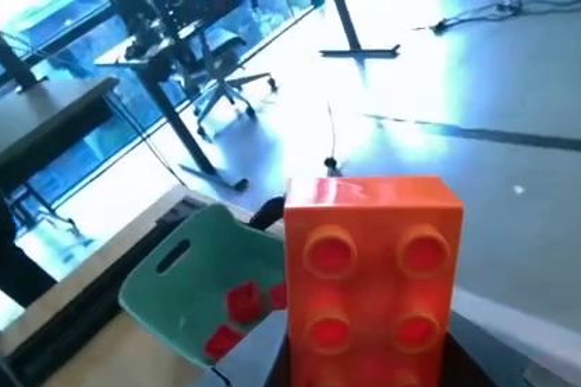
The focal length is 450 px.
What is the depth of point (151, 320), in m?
0.448
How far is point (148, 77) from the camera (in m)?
2.190
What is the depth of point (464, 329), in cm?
9.1
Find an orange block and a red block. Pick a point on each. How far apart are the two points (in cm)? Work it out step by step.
Orange block: at (371, 228), depth: about 7.9 cm
Red block: at (244, 299), depth: about 44.7 cm
Gap across the image: about 9.3 cm
Depth gap = 44.7 - 7.9 = 36.8 cm
Straight-line distance = sqrt(gap across the image^2 + depth gap^2) = sqrt(9.3^2 + 36.8^2) = 38.0 cm
